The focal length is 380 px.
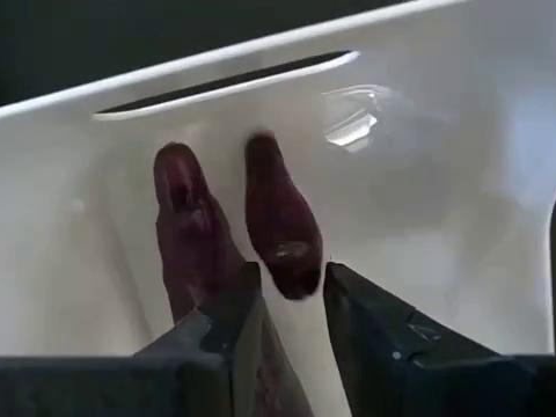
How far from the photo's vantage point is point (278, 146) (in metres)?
0.15

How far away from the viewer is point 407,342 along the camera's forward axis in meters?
0.06

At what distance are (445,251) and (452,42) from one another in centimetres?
8.3

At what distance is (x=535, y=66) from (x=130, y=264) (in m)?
0.18

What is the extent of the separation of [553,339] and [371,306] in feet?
0.47

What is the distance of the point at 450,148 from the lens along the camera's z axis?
0.503ft

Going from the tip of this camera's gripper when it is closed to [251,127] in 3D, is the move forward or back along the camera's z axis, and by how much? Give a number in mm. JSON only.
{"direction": "forward", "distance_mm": 36}

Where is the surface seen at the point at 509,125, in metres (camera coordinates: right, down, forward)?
(0.091, -0.033, 0.152)

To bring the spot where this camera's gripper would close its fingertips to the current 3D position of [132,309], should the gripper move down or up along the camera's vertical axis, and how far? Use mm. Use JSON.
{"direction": "down", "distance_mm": 24}

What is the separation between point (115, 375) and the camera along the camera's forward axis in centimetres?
3.3

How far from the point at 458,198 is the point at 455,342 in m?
0.11

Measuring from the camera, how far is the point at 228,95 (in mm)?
144

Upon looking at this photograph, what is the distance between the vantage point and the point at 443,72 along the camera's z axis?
0.480 ft

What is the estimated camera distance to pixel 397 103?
148 mm

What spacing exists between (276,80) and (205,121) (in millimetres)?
31

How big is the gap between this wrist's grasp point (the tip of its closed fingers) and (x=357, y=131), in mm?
69

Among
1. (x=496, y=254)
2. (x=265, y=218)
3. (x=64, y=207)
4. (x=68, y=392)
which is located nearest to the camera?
(x=68, y=392)

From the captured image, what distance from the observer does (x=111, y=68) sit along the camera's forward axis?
0.14 metres

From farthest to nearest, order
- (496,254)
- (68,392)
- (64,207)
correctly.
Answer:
(496,254) > (64,207) > (68,392)

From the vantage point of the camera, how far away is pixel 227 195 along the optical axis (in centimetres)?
14.6

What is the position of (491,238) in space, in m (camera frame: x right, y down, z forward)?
(0.091, 0.013, 0.163)

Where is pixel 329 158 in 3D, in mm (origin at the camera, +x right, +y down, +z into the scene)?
(20, -20, 151)

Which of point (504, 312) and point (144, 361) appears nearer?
point (144, 361)

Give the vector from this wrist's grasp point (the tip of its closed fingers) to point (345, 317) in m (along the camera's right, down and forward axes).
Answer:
(0.011, 0.004, -0.025)

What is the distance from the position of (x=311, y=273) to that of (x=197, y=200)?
4.3 cm

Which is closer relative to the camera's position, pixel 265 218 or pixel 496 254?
pixel 265 218

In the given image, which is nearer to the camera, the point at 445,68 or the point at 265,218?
the point at 265,218
